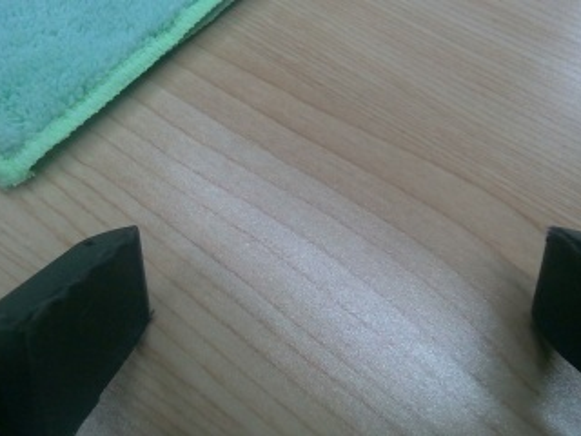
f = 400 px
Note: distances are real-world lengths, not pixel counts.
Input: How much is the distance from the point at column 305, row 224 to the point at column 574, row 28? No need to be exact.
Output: Approx. 12 cm
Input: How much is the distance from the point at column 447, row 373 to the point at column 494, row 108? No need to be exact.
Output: Approx. 8 cm
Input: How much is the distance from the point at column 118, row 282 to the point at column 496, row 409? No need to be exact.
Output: Approx. 8 cm
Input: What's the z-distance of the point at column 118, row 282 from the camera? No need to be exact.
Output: Approx. 7 cm
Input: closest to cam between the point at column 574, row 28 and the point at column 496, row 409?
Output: The point at column 496, row 409
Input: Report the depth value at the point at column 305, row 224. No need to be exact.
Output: Approx. 11 cm
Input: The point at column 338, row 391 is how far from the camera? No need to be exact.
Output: Approx. 9 cm
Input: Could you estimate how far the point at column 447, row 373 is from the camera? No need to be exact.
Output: Approx. 9 cm
